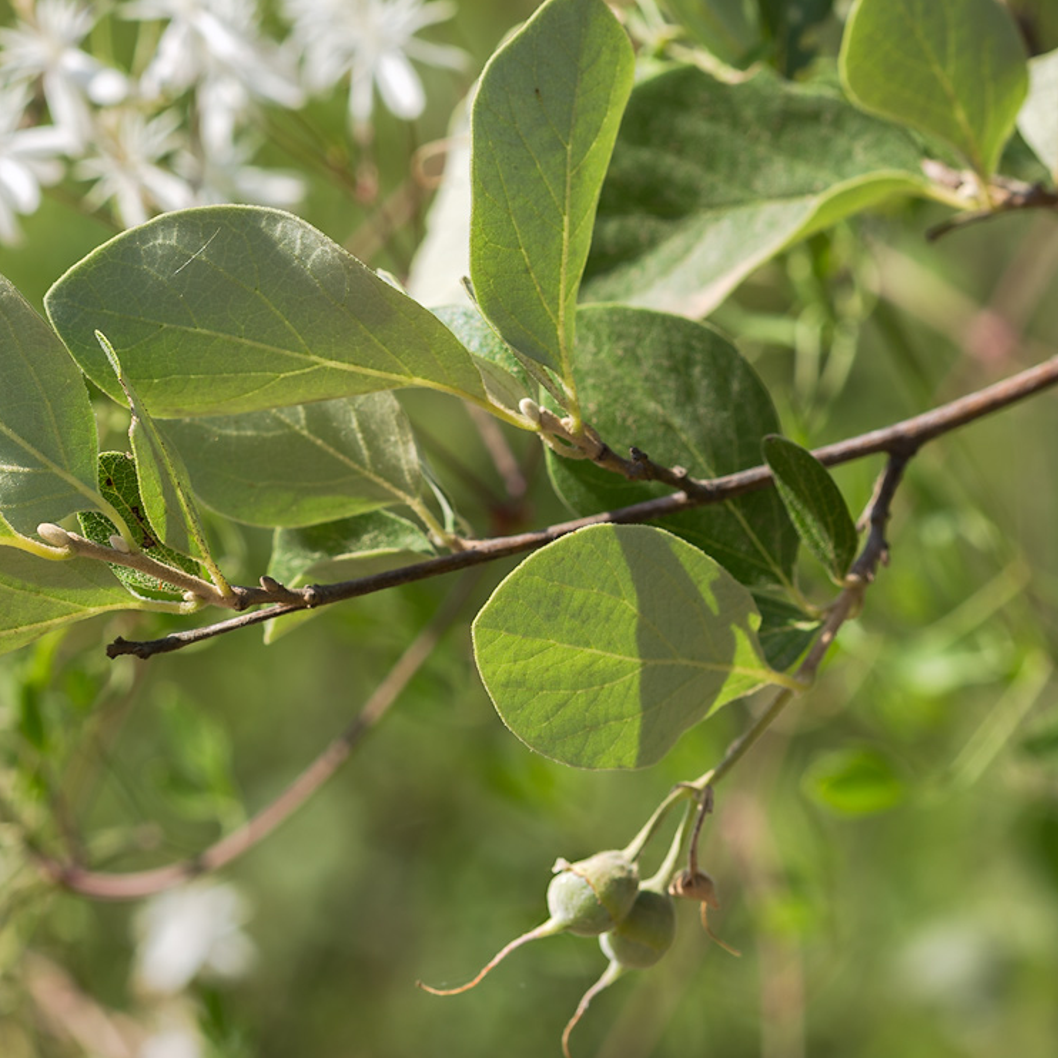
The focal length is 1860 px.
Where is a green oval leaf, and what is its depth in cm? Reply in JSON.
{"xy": [248, 317], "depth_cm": 18.1}
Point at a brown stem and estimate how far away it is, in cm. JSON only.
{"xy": [827, 454], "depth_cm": 21.3}
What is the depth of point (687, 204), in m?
0.249
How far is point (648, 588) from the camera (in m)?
0.189
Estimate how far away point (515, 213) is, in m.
0.185
